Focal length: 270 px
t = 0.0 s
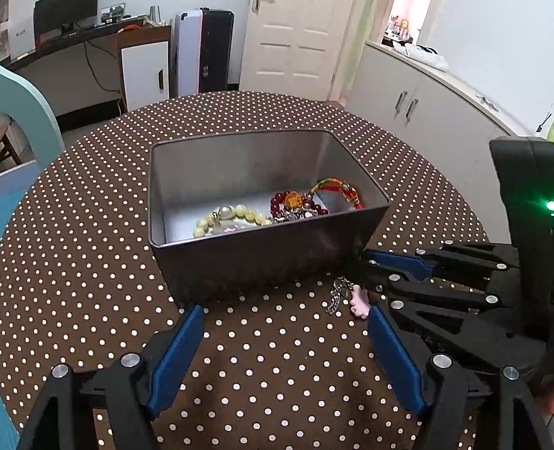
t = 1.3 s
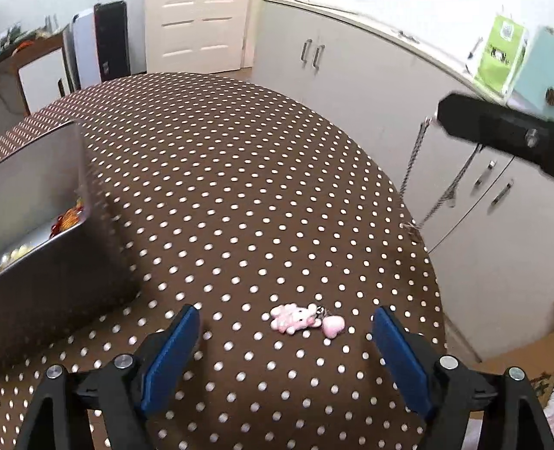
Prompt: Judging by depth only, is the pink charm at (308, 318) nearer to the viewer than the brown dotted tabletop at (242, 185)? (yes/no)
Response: Yes.

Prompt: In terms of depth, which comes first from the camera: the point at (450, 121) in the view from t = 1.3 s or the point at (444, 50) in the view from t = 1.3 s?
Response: point at (450, 121) in the view from t = 1.3 s

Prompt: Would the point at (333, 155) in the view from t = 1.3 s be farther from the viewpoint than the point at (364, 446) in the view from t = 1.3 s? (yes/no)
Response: Yes.

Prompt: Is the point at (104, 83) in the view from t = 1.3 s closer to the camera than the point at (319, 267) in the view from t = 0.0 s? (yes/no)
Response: No.

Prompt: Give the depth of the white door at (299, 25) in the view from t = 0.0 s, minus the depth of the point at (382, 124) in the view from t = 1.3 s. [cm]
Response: 85.4

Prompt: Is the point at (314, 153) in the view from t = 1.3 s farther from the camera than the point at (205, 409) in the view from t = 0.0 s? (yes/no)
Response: Yes.

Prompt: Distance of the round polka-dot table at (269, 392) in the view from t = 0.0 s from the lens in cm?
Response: 13.3

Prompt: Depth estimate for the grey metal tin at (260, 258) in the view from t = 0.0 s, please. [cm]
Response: 14.7

